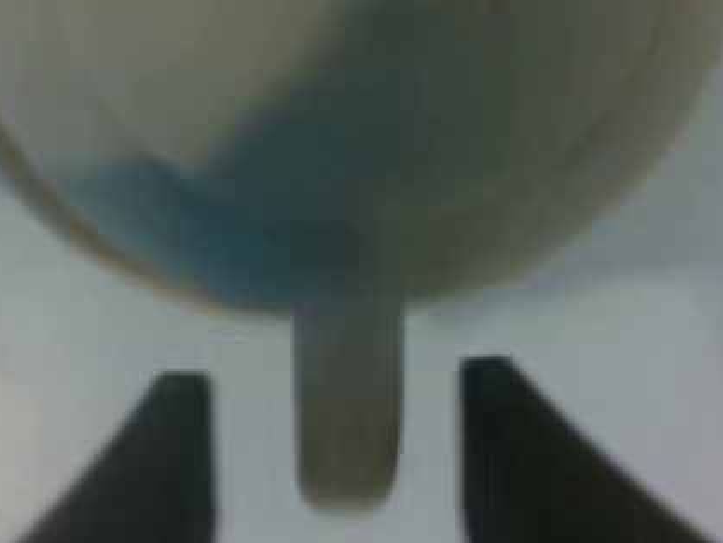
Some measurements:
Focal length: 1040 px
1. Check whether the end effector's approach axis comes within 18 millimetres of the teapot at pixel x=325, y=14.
No.
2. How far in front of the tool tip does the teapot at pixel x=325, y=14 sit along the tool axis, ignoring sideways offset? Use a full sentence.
The axial distance from the jaws to the teapot at pixel x=325, y=14 is 6.1 centimetres.
